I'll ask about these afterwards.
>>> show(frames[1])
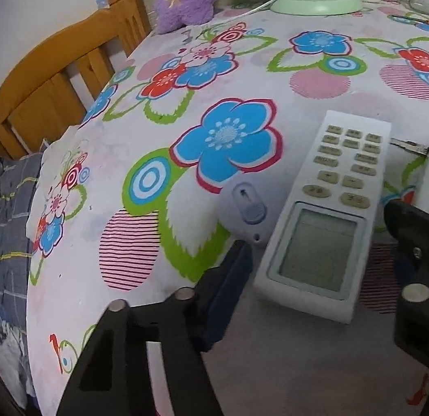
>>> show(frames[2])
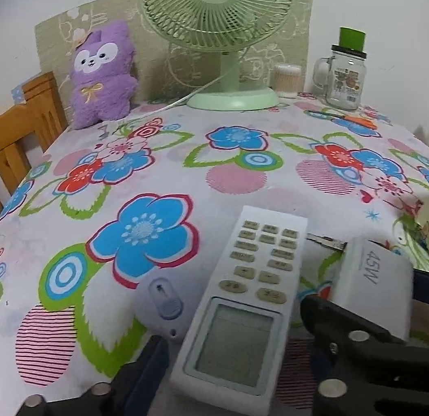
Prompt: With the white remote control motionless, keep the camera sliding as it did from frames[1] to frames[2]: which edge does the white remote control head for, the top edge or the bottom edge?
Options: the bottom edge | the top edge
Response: the bottom edge

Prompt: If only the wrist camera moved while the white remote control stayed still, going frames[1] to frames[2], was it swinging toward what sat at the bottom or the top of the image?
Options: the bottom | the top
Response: the top

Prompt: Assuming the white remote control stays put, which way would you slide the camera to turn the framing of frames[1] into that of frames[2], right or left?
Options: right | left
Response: right

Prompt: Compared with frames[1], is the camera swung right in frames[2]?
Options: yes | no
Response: yes

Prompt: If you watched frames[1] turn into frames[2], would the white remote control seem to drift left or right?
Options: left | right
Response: left

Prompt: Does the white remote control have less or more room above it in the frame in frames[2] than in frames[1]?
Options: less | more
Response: more

